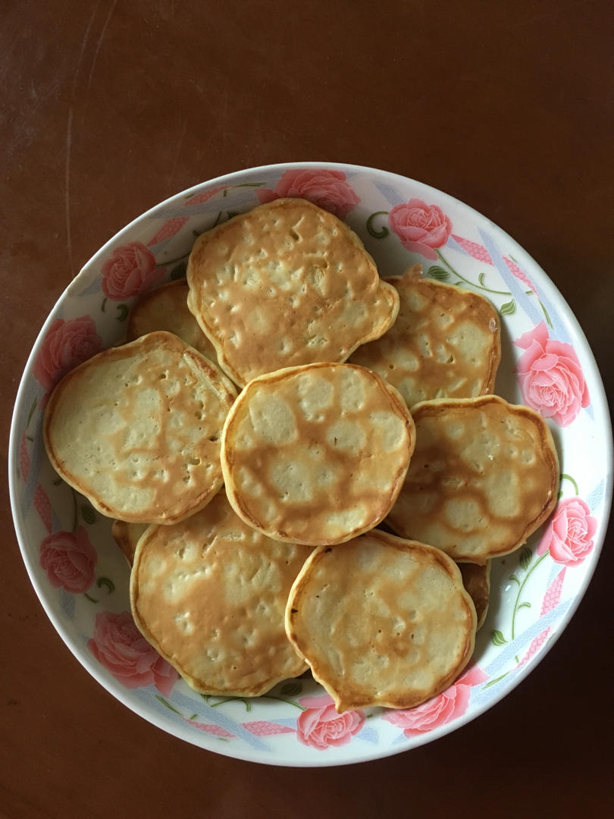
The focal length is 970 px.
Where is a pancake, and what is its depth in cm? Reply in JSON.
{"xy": [286, 290], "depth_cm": 37.9}
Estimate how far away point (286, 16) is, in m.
0.402
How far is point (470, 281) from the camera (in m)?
0.391
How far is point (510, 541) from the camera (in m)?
0.380
